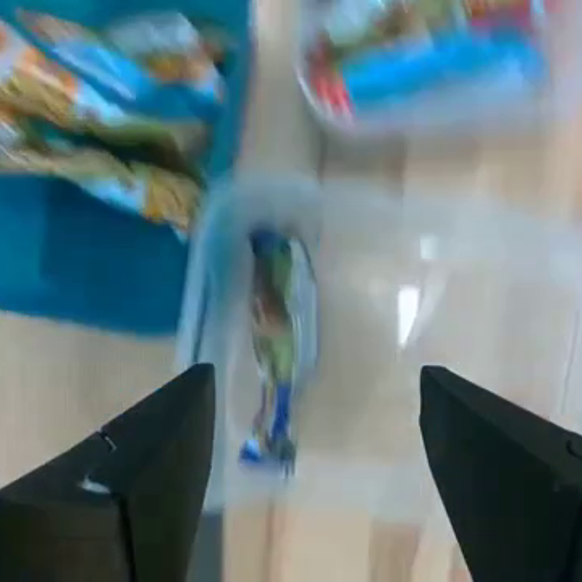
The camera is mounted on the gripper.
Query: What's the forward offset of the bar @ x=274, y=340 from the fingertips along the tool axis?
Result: 14 cm
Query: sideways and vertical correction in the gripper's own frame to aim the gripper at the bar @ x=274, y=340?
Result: left: 1 cm / down: 6 cm
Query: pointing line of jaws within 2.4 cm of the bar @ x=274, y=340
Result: no
